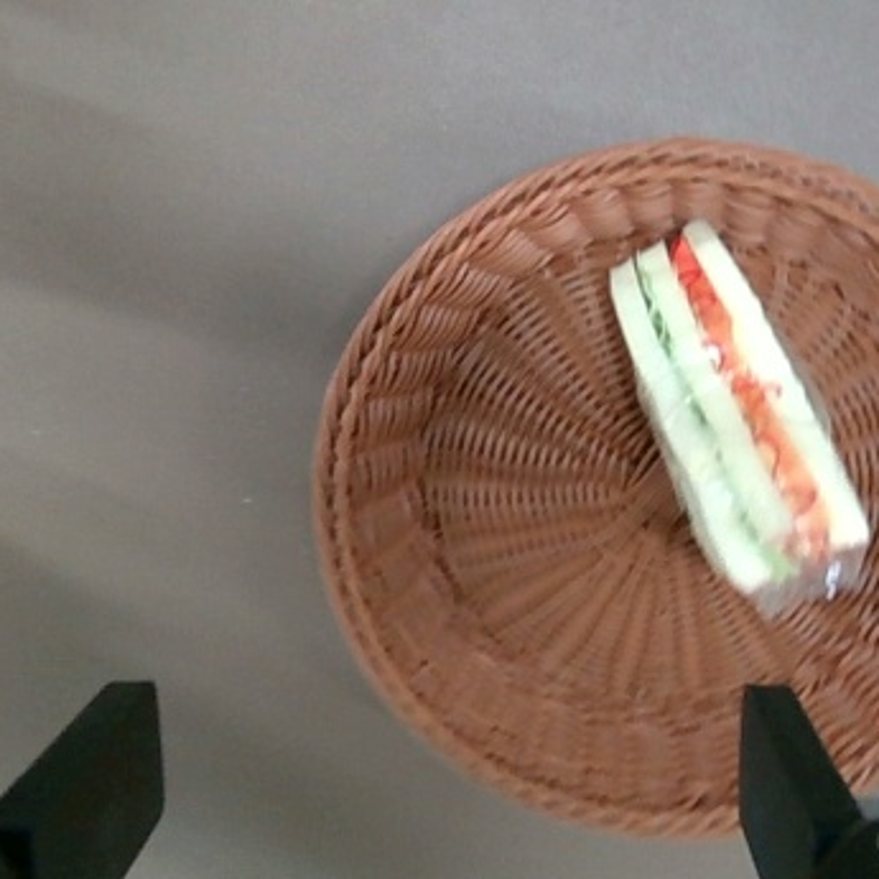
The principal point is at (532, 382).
Quick one: the sandwich relative to the gripper fingertips, in cm, axes x right, y up, z backward?
(8.5, 4.2, -18.2)
